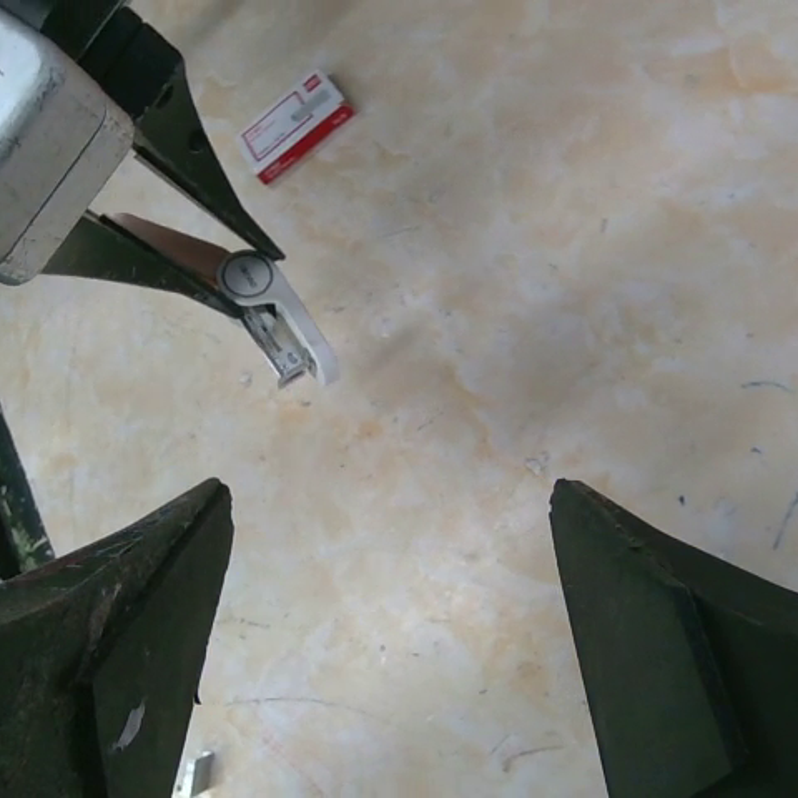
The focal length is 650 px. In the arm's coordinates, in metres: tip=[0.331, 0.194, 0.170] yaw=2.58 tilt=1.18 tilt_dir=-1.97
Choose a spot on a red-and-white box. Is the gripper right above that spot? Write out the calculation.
Red-and-white box: pixel (315, 108)
Where the gripper would land: (521, 540)
Error right in the picture ≈ -0.107 m
Error up in the picture ≈ 0.246 m
Picture right, in the arm's axes = (cos(yaw), sin(yaw)) = (cos(2.58), sin(2.58)) = (-0.846, 0.533)
Picture up, in the arm's axes = (-sin(yaw), cos(yaw)) = (-0.533, -0.846)
Move = error right × picture right + error up × picture up = -0.107 × (-0.846, 0.533) + 0.246 × (-0.533, -0.846) = (-0.041, -0.265) m
Goal = tip + move = (0.331, 0.194) + (-0.041, -0.265) = (0.290, -0.071) m
Distance to move = √((-0.041)² + (-0.265)²) = 0.268 m
Lined up (within 0.02 m)? 0.268 ≥ 0.02, so no
